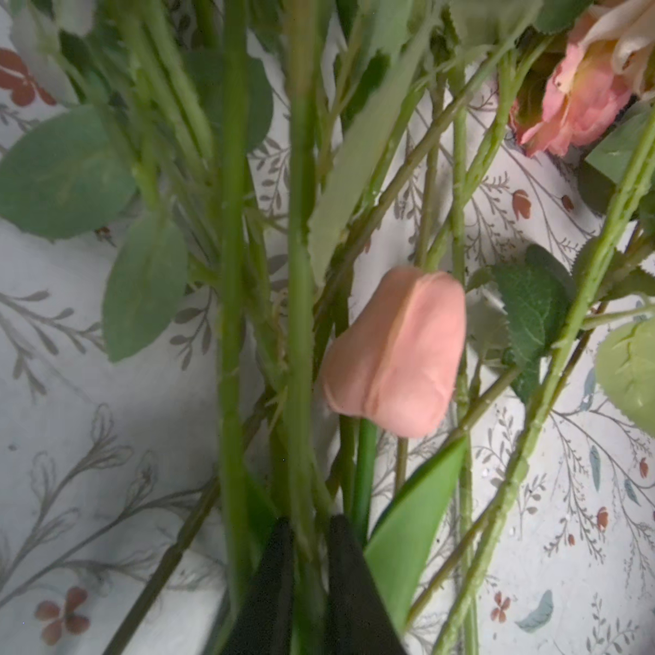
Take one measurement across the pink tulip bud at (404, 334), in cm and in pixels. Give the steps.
Real span ≈ 3.8 cm
Edge pixels: (371, 419), (428, 273)
Span in pixels = √((428 − 371)² + (419 − 273)²) = 157 px
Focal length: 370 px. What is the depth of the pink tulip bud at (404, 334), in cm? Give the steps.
Depth = focal length × real span ÷ span in pixels = 370 × 3.8 ÷ 157 = 9.0 cm
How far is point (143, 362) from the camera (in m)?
0.102
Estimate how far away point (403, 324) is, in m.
0.088
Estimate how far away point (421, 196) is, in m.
0.154
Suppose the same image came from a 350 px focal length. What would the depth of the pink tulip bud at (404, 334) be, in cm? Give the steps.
Depth = focal length × real span ÷ span in pixels = 350 × 3.8 ÷ 157 = 8.5 cm
